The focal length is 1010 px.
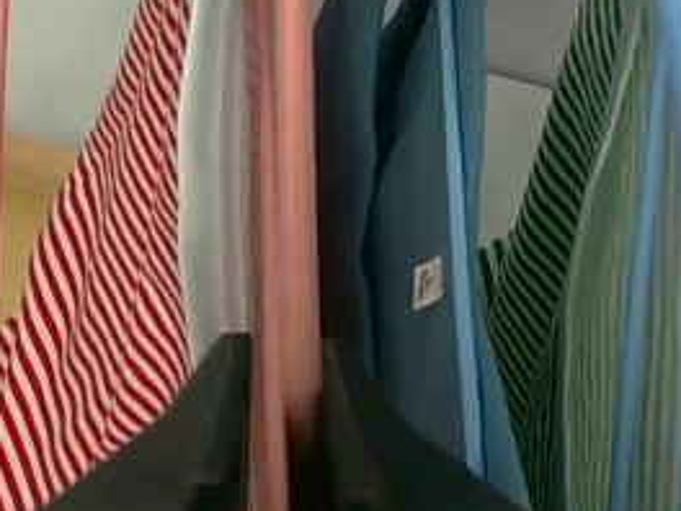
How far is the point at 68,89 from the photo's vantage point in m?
0.62

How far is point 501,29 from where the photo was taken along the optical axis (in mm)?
611

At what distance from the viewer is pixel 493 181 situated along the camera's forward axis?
62.6 cm

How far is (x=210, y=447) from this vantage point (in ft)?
0.33

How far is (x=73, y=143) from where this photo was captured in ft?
2.00

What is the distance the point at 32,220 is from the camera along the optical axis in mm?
584

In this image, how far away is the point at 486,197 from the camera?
622 mm

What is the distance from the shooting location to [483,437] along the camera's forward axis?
8.18 inches
